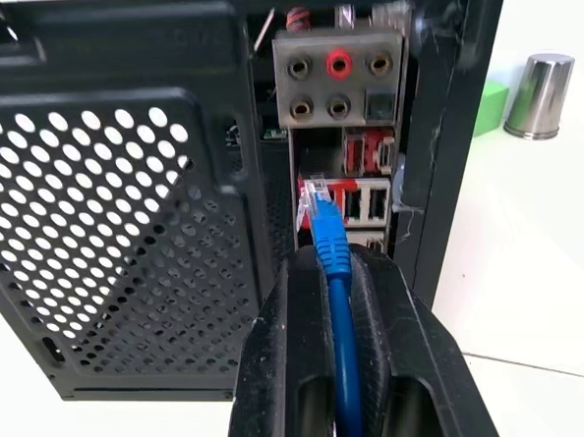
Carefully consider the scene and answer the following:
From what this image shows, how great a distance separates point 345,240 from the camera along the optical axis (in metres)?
0.09

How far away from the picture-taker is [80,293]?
0.537 ft

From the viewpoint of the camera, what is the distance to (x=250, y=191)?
13.4cm

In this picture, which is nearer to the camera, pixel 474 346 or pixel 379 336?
pixel 379 336

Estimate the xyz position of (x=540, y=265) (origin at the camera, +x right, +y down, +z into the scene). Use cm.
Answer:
(18.6, 3.5, 28.6)

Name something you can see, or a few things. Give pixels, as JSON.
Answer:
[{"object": "green block", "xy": [491, 106]}]

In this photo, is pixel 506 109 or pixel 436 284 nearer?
pixel 436 284

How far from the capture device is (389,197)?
0.14 meters

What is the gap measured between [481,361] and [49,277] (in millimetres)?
229

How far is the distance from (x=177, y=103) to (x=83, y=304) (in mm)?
106

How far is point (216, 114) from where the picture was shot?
119 mm

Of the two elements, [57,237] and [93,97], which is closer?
[93,97]

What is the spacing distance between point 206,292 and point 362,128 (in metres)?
0.09

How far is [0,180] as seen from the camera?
0.432 ft

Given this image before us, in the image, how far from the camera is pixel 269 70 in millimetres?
116

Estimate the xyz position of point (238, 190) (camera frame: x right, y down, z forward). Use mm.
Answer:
(-18, -10, 134)

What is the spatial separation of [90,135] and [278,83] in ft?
0.20

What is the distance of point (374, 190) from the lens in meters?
0.14
